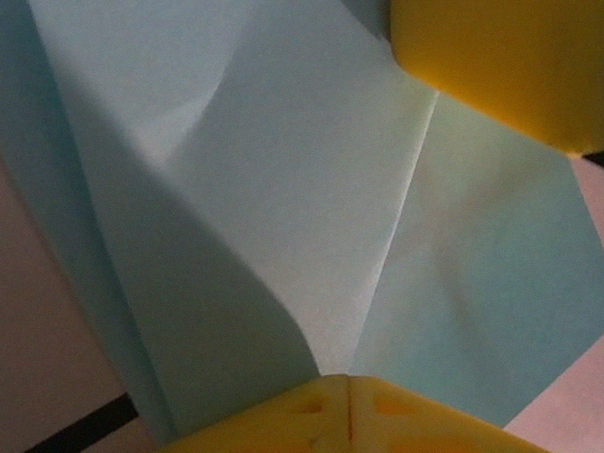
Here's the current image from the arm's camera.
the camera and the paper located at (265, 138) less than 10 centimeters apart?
Yes

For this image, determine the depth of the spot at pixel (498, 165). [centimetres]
11.2 centimeters

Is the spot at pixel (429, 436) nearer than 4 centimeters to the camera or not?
No

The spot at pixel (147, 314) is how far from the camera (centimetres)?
7.7 centimeters

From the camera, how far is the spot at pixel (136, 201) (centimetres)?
7.5 centimeters

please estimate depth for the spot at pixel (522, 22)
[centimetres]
7.0 centimeters

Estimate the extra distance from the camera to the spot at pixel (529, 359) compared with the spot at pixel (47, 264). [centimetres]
5.5 centimeters

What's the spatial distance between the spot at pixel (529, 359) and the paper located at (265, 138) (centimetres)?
8.1 centimeters

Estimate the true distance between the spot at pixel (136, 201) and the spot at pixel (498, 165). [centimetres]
7.2 centimeters

